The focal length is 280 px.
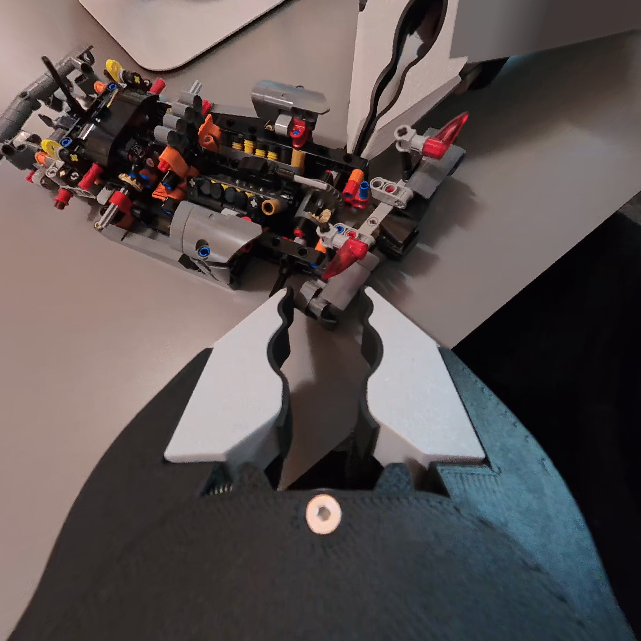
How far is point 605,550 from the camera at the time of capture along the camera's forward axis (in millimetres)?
165

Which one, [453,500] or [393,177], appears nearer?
[453,500]

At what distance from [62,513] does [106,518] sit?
15.1cm

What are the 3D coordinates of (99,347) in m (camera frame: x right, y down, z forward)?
(-0.134, 0.016, 0.174)

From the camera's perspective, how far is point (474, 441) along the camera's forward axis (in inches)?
2.54

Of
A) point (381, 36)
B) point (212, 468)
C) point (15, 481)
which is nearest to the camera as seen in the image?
point (212, 468)

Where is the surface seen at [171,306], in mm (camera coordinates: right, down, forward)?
(-93, -9, 178)

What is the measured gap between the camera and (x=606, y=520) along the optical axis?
0.168m

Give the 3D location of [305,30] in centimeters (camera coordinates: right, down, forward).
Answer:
(-1.2, -24.0, 23.3)

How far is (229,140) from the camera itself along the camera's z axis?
0.560ft

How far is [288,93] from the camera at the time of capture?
15.2cm

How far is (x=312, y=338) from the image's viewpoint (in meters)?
0.165

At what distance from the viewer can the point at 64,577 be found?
0.152 feet

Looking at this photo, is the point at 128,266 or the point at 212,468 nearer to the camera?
the point at 212,468

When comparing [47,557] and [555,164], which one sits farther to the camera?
[555,164]

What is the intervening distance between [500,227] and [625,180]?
85mm

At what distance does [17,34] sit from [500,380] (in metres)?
0.513

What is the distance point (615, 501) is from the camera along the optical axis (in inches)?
6.61

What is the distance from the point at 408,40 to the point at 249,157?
18.3 centimetres

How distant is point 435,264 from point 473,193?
0.188 feet

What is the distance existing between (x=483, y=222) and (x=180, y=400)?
7.48 inches

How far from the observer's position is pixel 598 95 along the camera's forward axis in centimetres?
19.1

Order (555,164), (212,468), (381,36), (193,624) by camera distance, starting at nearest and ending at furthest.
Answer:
1. (193,624)
2. (212,468)
3. (381,36)
4. (555,164)
